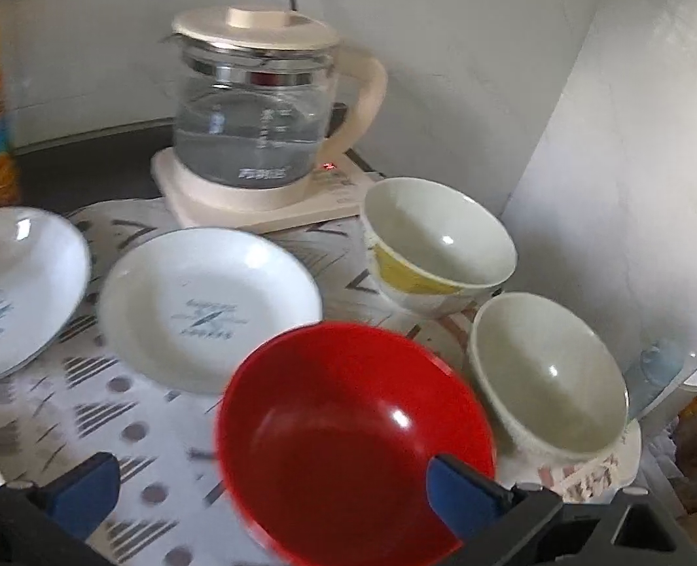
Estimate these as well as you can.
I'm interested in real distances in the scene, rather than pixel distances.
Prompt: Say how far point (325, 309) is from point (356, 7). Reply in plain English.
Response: distance from point (325, 309) to point (356, 7) is roughly 390 millimetres

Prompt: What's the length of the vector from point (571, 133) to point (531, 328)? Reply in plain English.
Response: The Euclidean distance from point (571, 133) to point (531, 328) measures 695 millimetres.

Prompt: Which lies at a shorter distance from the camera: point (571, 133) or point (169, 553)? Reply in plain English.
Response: Between point (571, 133) and point (169, 553), the one that comes first in depth is point (169, 553).

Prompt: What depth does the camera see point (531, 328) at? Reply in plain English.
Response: Point (531, 328) is at a depth of 399 millimetres.

